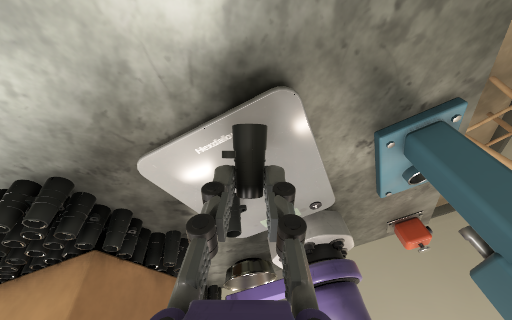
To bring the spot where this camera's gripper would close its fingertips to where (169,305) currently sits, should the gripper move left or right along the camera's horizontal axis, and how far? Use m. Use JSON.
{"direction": "left", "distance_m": 0.025}

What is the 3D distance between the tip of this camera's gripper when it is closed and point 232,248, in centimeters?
32.3

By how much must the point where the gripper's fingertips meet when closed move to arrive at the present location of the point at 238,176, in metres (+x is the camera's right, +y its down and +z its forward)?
(-0.007, -0.007, 0.003)

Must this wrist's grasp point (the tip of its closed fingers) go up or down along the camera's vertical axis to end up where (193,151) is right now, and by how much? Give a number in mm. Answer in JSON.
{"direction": "up", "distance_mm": 26}

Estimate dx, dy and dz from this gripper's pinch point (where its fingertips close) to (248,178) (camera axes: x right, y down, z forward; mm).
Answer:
(-1, -6, 0)

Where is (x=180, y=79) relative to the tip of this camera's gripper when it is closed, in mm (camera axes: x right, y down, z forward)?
(-55, -81, 34)

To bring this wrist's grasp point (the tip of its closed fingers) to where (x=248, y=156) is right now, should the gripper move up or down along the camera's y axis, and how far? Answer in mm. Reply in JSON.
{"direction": "up", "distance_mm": 20}

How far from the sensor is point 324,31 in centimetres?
15.4

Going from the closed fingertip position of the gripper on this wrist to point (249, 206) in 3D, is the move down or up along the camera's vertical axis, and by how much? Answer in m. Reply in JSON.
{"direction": "down", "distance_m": 0.044}

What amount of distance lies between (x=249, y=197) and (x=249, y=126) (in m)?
0.04

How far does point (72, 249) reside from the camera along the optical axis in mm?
236

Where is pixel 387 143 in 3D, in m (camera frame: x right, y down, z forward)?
(0.149, -0.019, 0.233)

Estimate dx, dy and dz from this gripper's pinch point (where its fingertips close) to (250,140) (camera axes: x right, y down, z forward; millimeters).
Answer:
(1, -30, -3)

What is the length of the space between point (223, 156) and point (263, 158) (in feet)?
0.08

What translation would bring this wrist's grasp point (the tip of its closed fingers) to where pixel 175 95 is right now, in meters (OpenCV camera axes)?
(-0.063, -0.071, 0.042)

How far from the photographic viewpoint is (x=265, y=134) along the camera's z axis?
0.13m

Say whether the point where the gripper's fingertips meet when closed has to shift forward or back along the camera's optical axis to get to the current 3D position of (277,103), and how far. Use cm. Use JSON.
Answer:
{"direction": "forward", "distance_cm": 4.2}

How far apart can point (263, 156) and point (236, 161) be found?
0.69 inches

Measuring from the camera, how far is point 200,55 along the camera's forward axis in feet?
0.50

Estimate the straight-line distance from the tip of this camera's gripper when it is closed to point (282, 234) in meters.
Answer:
0.04
